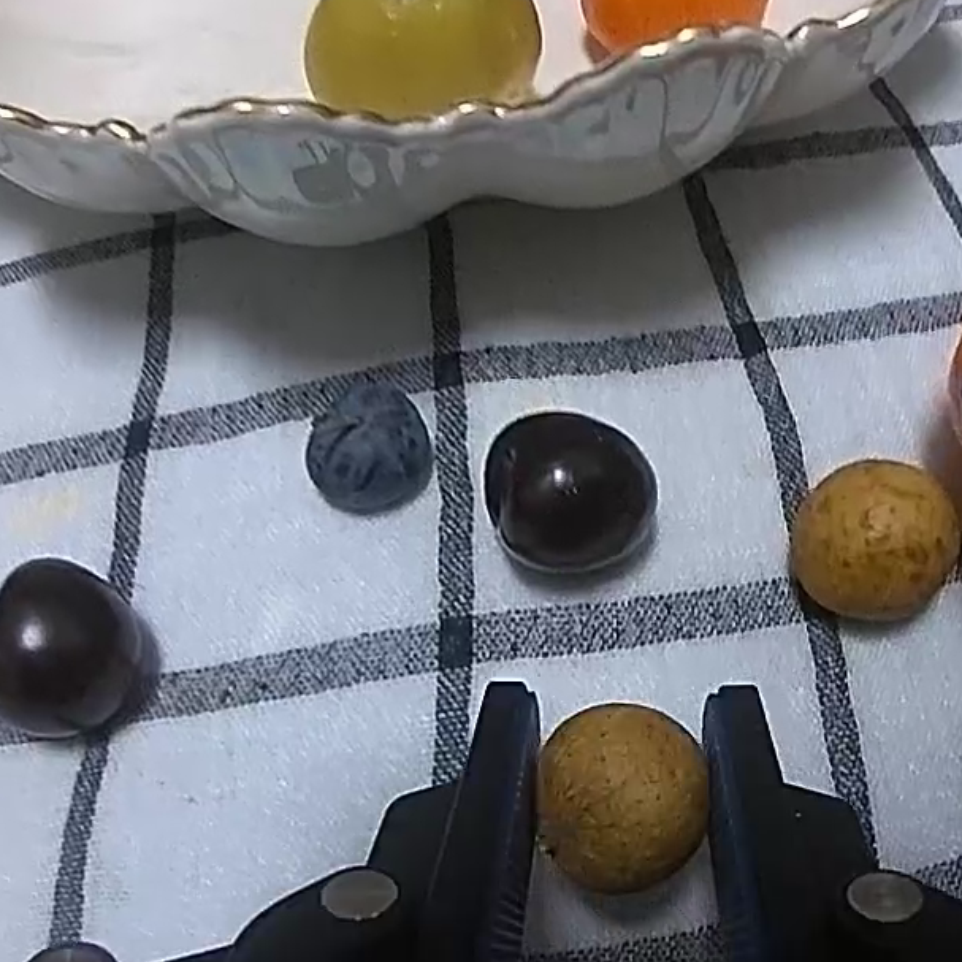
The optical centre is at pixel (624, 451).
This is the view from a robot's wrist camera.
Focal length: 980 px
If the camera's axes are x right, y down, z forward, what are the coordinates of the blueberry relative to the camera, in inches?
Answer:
[-1.7, -0.1, 6.3]
